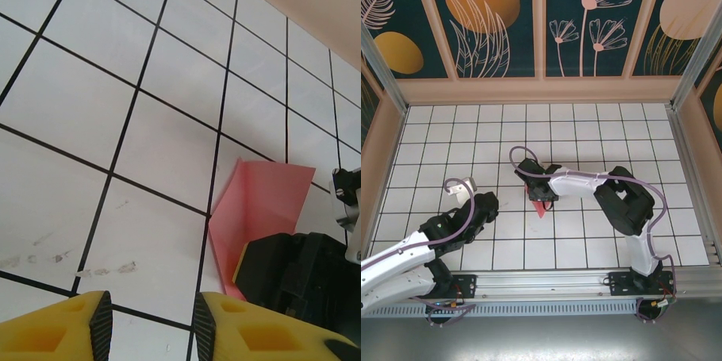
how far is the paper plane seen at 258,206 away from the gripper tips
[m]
The separation between the fingertips and the paper plane seen at 258,206 measures 0.253 m.
